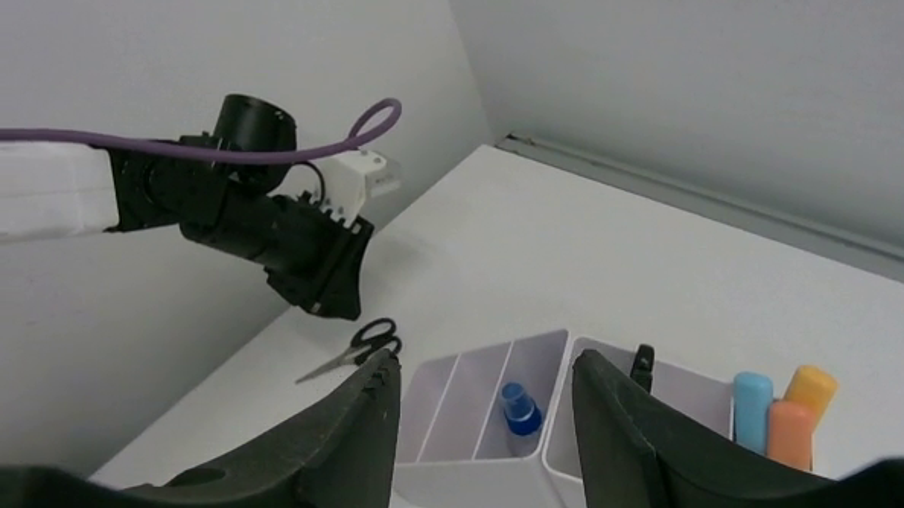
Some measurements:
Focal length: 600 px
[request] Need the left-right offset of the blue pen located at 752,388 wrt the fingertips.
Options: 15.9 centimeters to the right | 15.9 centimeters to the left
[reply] 15.9 centimeters to the right
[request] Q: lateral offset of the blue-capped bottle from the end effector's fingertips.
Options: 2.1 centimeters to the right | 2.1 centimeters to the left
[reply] 2.1 centimeters to the right
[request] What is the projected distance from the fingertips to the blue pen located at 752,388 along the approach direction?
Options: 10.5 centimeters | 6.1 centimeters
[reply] 10.5 centimeters
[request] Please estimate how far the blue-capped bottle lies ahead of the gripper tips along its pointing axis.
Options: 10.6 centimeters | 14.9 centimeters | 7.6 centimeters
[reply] 10.6 centimeters
